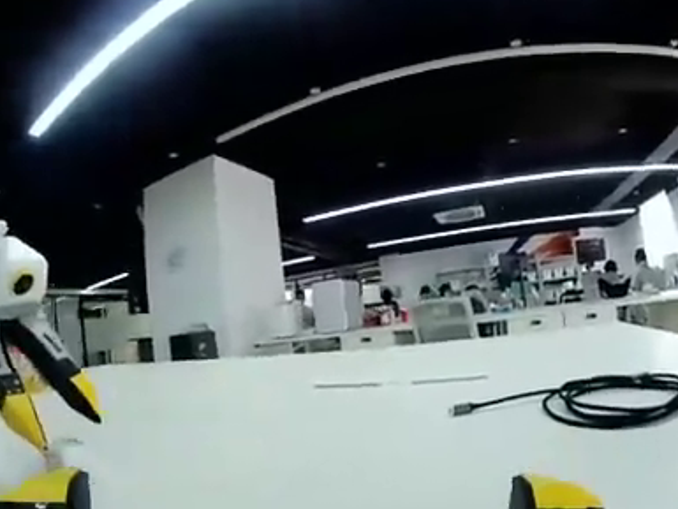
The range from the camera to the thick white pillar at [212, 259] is 3.4m.
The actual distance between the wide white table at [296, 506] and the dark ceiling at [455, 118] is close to 4.1m.
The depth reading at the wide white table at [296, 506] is 0.2m.
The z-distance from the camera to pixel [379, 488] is 0.2m.
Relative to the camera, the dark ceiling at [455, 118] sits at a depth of 3.8m.
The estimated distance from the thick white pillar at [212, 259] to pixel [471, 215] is 4.0m.
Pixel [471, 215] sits 5.5m from the camera.
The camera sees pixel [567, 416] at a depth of 0.3m.
